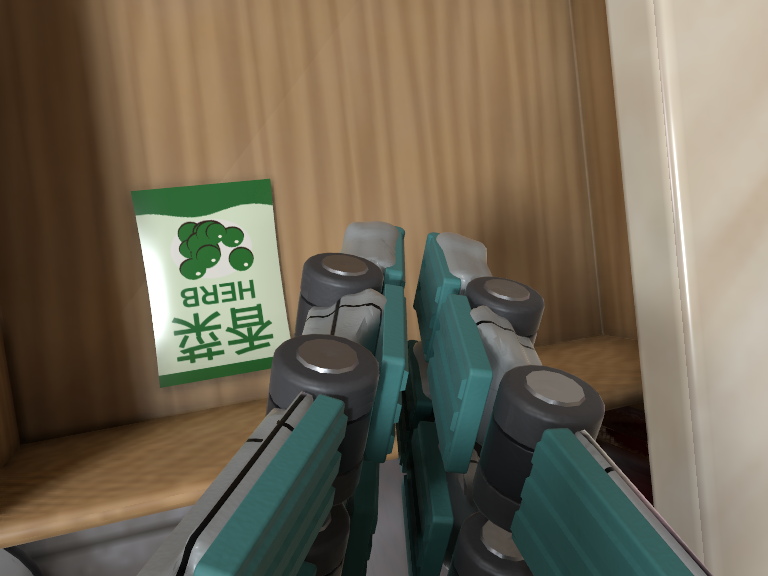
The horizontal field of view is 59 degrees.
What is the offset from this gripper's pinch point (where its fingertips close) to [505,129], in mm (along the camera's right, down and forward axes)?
(69, -109, 258)

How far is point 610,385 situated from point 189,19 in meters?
0.274

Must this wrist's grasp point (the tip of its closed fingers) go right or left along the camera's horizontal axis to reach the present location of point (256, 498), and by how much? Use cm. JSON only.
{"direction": "left", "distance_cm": 1.6}

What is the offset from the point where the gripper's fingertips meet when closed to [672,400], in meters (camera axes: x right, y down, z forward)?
(0.098, 0.024, 0.092)

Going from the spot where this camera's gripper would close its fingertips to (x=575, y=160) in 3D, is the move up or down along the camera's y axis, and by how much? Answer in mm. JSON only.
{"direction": "up", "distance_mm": 94}

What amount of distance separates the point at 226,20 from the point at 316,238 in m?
0.122

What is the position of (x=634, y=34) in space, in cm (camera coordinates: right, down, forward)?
(8.5, -8.6, 23.3)

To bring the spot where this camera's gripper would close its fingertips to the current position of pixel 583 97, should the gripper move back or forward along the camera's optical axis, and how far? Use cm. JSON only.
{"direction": "forward", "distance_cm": 27.0}

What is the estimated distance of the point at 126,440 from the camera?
31.4 centimetres

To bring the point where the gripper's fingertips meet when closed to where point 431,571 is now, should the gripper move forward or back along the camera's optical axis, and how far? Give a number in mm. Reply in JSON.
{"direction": "back", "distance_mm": 33}

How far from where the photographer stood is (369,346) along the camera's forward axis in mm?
112

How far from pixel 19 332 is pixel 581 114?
1.106ft

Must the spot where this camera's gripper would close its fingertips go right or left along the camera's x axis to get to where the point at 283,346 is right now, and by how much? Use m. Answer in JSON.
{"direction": "left", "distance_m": 0.018}

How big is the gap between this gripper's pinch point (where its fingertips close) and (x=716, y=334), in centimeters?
13.8

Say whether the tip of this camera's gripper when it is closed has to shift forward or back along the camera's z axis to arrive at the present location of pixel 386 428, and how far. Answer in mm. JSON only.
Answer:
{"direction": "back", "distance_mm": 45}

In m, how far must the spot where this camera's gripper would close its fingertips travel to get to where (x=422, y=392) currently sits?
0.009

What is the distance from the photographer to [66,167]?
334 mm

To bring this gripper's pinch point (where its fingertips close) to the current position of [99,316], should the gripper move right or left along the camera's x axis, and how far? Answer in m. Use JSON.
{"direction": "left", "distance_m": 0.145}

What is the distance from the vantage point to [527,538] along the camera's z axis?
0.091 metres

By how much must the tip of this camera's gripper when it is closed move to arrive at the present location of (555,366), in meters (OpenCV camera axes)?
(0.086, 0.026, 0.210)
